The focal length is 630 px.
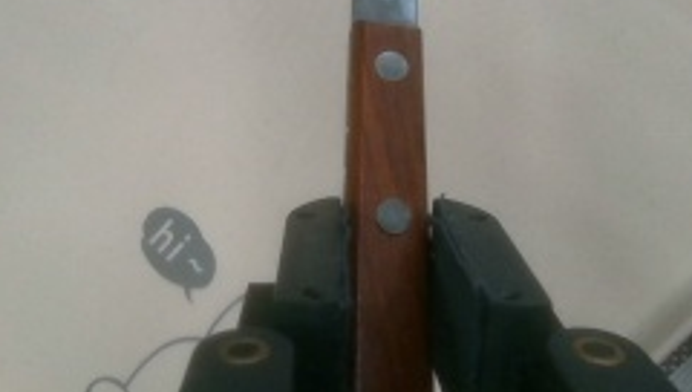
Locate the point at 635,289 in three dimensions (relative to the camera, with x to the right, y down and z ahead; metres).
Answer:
(0.076, 0.025, 0.166)

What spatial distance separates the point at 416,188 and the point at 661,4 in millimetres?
149

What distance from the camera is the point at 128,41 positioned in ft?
0.743

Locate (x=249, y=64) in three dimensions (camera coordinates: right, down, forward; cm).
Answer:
(-3.3, -4.5, 21.4)

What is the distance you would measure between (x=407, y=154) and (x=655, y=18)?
0.144 meters

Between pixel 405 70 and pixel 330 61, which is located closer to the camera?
pixel 405 70

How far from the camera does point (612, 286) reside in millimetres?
167

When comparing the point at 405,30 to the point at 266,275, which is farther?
the point at 266,275

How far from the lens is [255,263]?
18.7 centimetres

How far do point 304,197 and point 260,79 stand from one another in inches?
1.82

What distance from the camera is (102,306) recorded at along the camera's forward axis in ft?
0.624

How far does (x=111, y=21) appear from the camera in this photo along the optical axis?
23.1 cm

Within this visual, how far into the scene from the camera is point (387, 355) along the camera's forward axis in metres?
0.084

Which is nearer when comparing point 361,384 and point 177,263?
point 361,384

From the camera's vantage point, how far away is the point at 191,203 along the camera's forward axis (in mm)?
198

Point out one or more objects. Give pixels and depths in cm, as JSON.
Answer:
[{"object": "knife", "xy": [384, 122], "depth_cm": 9.0}, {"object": "beige tray", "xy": [10, 79], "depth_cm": 23.0}]

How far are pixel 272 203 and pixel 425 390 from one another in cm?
11.8

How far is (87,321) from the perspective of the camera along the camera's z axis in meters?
0.189
